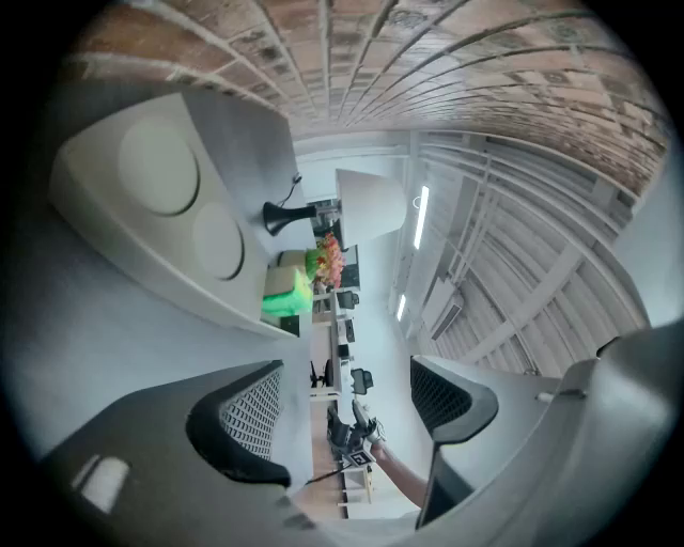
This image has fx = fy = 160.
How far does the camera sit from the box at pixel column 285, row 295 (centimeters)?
25.3 cm.
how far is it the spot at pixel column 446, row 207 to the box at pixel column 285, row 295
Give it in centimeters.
317.8 cm
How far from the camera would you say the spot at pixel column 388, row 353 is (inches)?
That's 161.2 in.
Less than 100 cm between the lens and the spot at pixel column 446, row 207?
no
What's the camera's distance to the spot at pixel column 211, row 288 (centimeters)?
It's roughly 12.6 cm from the lens.
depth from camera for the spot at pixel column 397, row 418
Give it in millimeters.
3057 mm, roughly.
